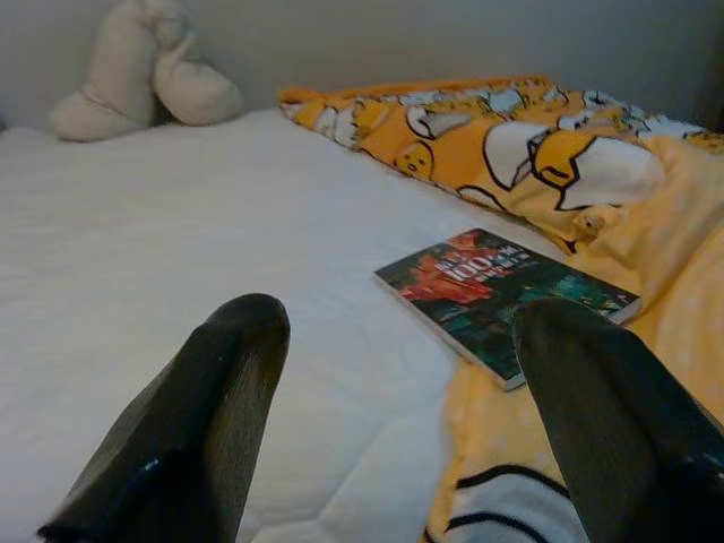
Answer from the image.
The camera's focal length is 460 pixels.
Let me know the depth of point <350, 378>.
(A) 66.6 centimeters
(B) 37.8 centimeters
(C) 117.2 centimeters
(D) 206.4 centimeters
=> B
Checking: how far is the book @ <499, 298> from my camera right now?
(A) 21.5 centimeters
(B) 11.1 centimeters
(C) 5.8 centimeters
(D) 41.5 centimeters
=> D
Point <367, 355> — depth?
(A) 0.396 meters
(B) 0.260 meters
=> A
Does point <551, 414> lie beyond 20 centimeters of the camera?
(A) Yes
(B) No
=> B
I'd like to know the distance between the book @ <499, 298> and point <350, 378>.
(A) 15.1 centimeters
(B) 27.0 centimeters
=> A
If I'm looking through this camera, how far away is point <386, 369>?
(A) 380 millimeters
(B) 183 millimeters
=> A
